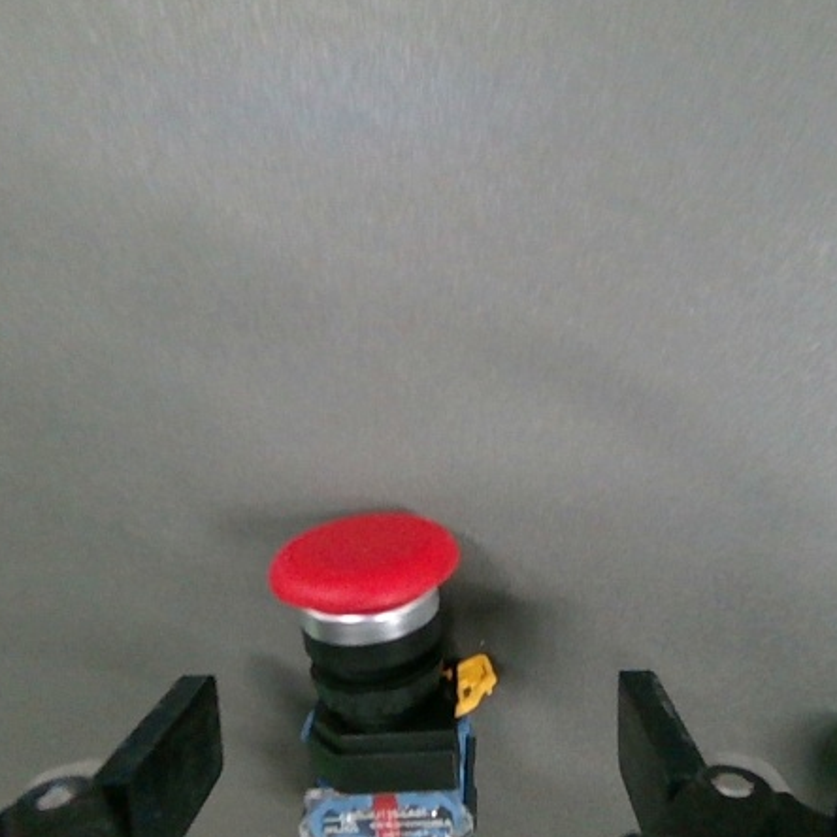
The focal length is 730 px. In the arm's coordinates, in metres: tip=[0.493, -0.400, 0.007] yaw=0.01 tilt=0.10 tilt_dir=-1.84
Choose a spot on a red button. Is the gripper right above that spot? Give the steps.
Red button: at (370, 687)
Where the gripper would land: (421, 725)
Gap right in the picture ~ -0.007 m
Gap up in the picture ~ 0.021 m
Picture right, in the arm's axes = (cos(yaw), sin(yaw)) = (cos(0.01), sin(0.01)) = (1.000, 0.010)
Picture up, in the arm's axes = (-sin(yaw), cos(yaw)) = (-0.010, 1.000)
Move = gap right * picture right + gap up * picture up = -0.007 * (1.000, 0.010) + 0.021 * (-0.010, 1.000) = (-0.007, 0.021) m
New position = tip + move = (0.493, -0.400) + (-0.007, 0.021) = (0.486, -0.379) m
Length of the move = sqrt((-0.007)**2 + 0.021**2) = 0.022 m
Lined up (within 0.02 m)? 0.022 >= 0.02, so no
